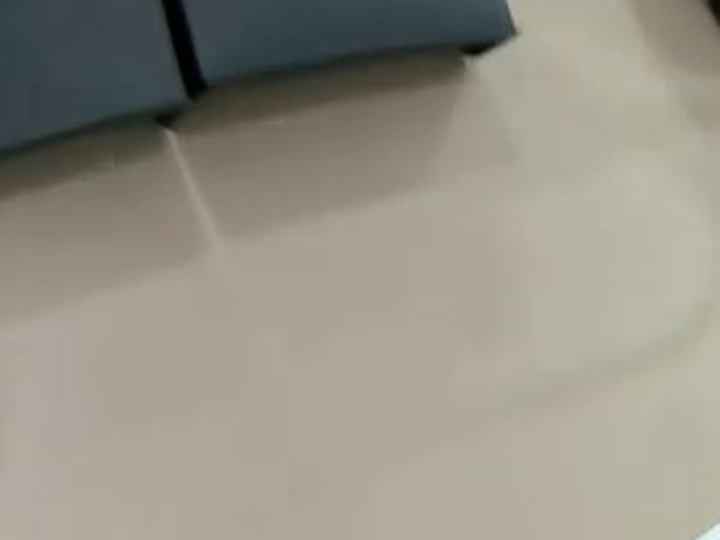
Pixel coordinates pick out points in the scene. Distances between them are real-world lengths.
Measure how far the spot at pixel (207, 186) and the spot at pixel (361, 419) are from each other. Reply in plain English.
About 15.9 cm.
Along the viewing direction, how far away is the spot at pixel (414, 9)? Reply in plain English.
It's 56.8 cm away.
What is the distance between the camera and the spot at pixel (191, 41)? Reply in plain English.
50.5 cm, roughly.
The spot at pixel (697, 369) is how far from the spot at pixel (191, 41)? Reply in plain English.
They're about 39.0 cm apart.
